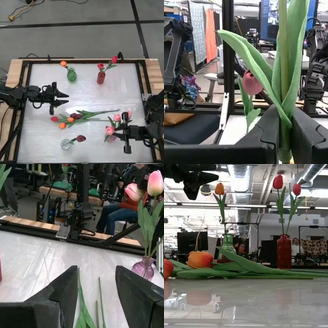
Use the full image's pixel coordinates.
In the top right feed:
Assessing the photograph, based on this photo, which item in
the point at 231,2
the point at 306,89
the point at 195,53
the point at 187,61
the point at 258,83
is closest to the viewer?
the point at 258,83

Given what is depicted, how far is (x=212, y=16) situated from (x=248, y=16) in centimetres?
115.1

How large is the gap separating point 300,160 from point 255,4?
219.92 inches

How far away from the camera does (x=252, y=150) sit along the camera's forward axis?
3.4 cm

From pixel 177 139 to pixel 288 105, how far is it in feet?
3.50

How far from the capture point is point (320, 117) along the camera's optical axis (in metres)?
0.69

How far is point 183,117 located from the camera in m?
1.16

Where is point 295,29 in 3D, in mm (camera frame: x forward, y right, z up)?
(94, 30, 32)

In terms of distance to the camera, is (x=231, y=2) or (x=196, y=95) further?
(x=196, y=95)

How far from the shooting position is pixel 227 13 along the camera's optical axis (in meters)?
0.58

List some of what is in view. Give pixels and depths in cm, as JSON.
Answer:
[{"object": "upright flower", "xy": [286, 53], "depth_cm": 9.3}]

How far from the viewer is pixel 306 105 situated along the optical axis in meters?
0.69

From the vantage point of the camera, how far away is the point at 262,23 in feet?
4.80

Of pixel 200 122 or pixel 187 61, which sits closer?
pixel 200 122

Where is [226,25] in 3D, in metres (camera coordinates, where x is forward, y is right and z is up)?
(0.592, -0.069, 0.205)

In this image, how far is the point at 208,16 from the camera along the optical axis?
4.86 metres

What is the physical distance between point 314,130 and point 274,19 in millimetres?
1302

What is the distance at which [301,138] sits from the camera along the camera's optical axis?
0.07m
